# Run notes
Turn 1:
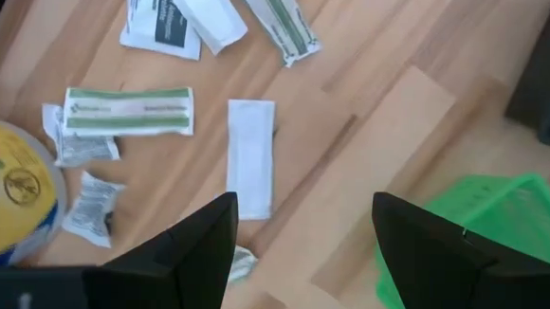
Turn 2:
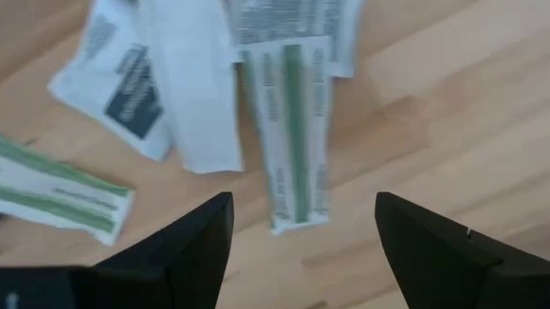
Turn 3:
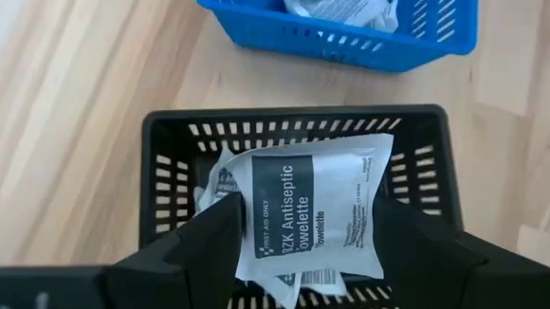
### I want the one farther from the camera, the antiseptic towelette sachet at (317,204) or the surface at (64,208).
surface at (64,208)

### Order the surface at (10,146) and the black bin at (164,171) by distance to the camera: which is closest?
black bin at (164,171)

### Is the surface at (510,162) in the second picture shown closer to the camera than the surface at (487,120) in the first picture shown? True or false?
true

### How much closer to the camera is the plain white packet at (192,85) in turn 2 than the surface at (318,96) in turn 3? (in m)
0.084

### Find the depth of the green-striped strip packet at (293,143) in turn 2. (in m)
0.135

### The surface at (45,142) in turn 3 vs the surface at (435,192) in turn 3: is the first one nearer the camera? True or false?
false

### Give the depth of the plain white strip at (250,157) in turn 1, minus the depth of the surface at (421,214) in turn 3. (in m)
0.139

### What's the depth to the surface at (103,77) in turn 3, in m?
0.203

